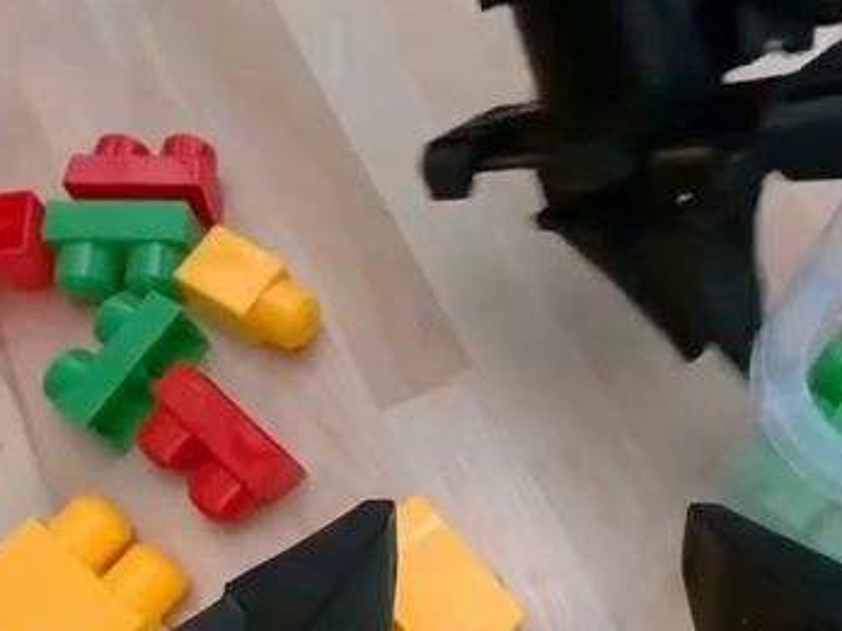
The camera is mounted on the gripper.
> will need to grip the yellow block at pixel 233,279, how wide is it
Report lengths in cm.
3.5cm
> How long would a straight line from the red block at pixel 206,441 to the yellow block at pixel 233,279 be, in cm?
7.3cm
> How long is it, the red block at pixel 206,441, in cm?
6.4cm
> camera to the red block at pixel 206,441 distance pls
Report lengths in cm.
31.0cm
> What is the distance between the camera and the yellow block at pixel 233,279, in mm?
335mm
